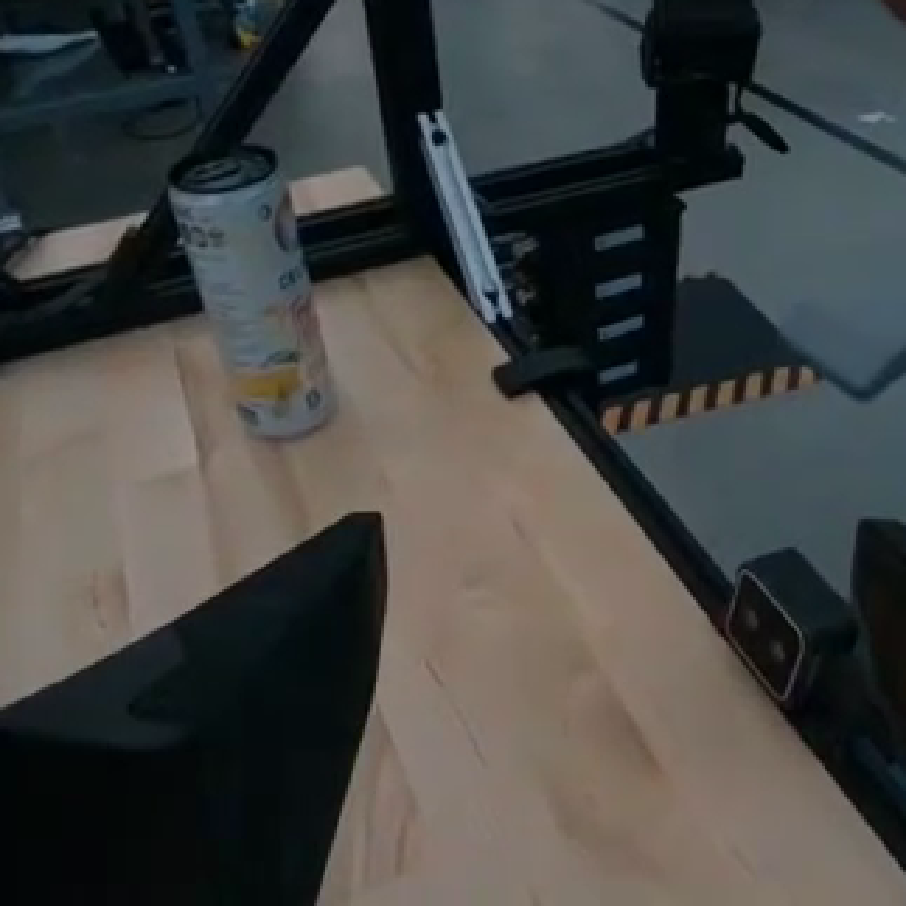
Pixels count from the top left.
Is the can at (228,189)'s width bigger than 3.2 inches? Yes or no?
No.
